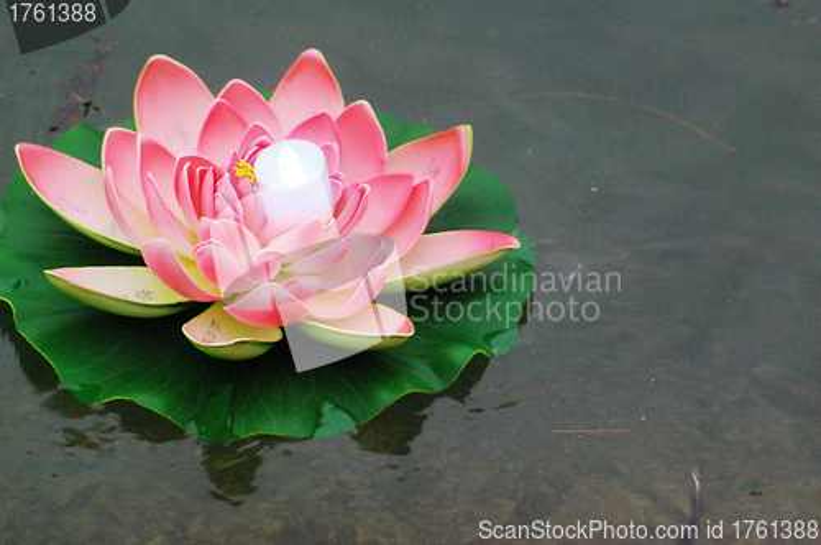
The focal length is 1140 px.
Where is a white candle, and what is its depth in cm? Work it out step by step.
Pixel: (294, 179)
Edges: (266, 148), (329, 219)
Size in pixels = sqrt((329 - 266)^2 + (219 - 148)^2) = 95 px
True size ≈ 4.6 cm
Distance = focal length * true size / size in pixels = 1140 * 4.6 / 95 = 55.2 cm
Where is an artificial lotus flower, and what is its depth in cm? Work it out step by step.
Pixel: (258, 222)
Edges: (27, 178), (514, 242)
Size in pixels = sqrt((514 - 27)^2 + (242 - 178)^2) = 491 px
True size ≈ 24.7 cm
Distance = focal length * true size / size in pixels = 1140 * 24.7 / 491 = 57.3 cm
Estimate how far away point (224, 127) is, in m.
0.605
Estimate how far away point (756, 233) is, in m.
0.680
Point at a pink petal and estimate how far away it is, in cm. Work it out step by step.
Pixel: (119, 291)
Edges: (46, 276), (188, 304)
Size in pixels = sqrt((188 - 46)^2 + (304 - 276)^2) = 145 px
True size ≈ 7.0 cm
Distance = focal length * true size / size in pixels = 1140 * 7.0 / 145 = 55.0 cm
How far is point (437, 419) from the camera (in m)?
0.587
